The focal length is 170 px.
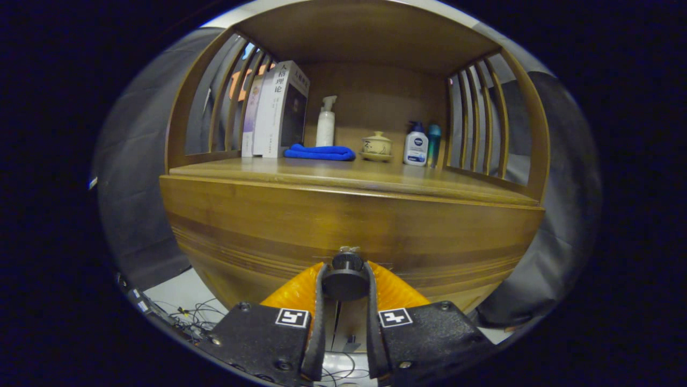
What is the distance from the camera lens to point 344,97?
41.5 centimetres

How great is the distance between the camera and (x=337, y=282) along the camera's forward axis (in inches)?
4.31

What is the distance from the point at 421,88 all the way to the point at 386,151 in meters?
0.279

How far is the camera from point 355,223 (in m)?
0.143

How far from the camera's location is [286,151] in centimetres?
32.6

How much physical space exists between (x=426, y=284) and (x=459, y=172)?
33.4 cm

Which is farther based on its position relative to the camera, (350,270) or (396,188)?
(396,188)

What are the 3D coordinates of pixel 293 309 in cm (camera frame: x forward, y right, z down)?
(6.6, -2.8, 6.7)

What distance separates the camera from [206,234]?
15.4 centimetres

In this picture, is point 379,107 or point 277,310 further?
point 379,107

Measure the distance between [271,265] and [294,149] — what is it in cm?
26.2

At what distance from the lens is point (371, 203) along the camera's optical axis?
0.456 ft

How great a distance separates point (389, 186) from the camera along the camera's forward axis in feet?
0.471

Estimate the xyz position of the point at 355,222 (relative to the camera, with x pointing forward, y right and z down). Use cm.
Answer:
(14.2, 0.5, 2.5)

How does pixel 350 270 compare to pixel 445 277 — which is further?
pixel 445 277

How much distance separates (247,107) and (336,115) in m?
0.247

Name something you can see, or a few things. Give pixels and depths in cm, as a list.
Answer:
- wooden cabinet drawer (349, 226): 14.3 cm
- round dark drawer knob (346, 277): 10.9 cm

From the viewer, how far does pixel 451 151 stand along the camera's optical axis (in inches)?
16.47
